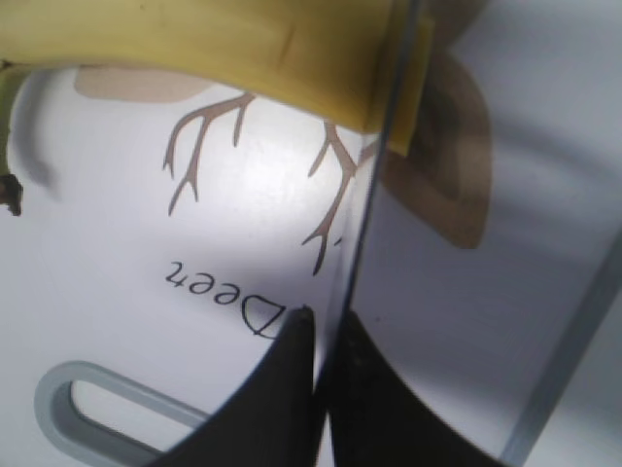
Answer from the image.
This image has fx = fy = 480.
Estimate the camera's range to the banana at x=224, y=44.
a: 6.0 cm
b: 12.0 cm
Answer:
b
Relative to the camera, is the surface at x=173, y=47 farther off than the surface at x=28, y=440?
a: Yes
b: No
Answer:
b
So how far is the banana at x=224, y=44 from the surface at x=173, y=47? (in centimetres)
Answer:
1.4 cm.
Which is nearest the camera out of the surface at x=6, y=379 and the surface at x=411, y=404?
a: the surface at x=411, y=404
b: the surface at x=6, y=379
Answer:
a
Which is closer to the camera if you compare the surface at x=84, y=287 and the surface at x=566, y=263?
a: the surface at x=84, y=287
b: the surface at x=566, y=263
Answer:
b
